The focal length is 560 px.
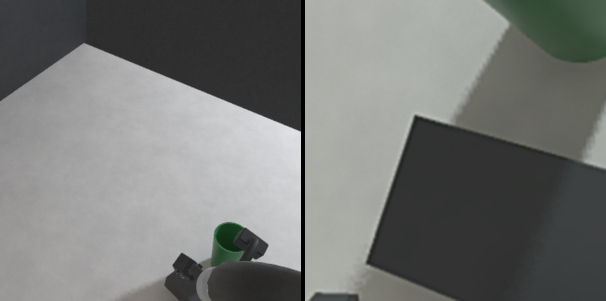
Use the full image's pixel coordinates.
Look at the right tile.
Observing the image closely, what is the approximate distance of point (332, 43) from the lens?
10.57 inches

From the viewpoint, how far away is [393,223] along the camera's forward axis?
203 mm

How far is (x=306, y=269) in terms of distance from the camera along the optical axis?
25.2 cm

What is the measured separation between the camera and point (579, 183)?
0.589ft

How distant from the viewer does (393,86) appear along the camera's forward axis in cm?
25.1
